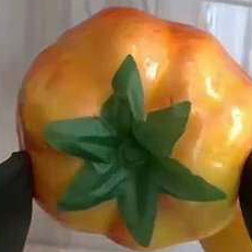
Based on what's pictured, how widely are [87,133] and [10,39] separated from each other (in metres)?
0.12

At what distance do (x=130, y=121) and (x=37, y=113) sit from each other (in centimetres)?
2.5

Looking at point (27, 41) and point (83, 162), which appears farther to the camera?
point (27, 41)

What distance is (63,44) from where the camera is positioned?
0.10 m

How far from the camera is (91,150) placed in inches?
3.61

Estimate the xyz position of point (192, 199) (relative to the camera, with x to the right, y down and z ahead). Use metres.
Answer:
(0.017, 0.019, 0.094)

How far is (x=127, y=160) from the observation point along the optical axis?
94 mm

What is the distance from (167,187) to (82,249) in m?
0.13

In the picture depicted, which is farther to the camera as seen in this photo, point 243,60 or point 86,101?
point 243,60

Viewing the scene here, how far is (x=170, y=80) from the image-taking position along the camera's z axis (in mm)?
92

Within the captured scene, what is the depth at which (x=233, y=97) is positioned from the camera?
0.10m

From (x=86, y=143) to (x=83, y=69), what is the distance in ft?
0.07

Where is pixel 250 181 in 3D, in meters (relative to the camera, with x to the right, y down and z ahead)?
(0.035, 0.016, 0.102)

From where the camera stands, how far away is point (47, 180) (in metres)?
0.10

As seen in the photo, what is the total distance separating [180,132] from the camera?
89mm

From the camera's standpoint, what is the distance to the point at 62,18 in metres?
0.19

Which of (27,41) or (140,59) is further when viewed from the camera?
(27,41)

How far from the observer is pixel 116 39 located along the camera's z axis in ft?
0.31

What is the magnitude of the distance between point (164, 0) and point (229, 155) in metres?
0.11

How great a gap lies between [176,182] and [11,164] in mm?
43

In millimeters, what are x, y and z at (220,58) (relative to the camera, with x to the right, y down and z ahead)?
(26, -18, 97)
